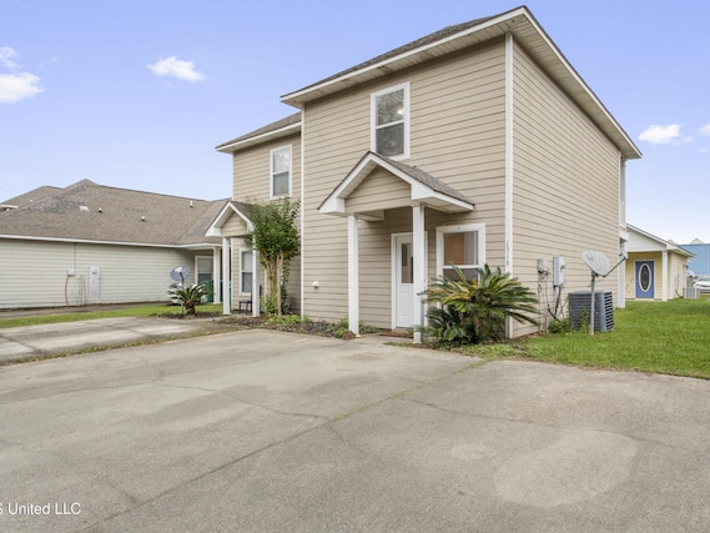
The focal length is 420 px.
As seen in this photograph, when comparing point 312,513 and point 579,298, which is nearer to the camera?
point 312,513

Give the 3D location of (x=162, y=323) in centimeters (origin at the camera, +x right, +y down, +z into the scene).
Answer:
(-525, 157, 1166)

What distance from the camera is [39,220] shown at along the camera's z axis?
60.2 ft

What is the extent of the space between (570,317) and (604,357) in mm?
3350

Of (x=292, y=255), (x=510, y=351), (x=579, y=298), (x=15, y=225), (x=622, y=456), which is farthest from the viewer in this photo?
(x=15, y=225)

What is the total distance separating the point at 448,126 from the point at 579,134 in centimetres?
493

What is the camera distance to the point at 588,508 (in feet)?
7.49

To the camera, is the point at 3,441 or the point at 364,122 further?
the point at 364,122

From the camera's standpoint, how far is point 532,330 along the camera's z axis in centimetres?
851

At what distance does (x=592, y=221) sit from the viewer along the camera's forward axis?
12.1 m

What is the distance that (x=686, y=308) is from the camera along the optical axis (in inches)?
533

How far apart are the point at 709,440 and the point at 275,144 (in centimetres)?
1279

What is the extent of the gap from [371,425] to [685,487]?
88.0 inches

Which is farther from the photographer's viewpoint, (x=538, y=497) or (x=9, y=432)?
(x=9, y=432)

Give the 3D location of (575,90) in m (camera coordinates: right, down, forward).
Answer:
(5.46, -4.35, 10.12)

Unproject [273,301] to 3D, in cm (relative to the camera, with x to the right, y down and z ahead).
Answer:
(-233, 101, 1218)

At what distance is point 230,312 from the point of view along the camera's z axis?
14.1m

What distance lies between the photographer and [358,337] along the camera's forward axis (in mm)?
8722

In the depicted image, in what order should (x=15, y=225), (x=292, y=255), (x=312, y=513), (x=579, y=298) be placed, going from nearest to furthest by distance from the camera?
1. (x=312, y=513)
2. (x=579, y=298)
3. (x=292, y=255)
4. (x=15, y=225)

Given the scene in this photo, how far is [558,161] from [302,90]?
653 centimetres

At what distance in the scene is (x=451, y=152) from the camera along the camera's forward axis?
27.9 ft

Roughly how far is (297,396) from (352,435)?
4.29ft

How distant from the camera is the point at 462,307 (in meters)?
6.96
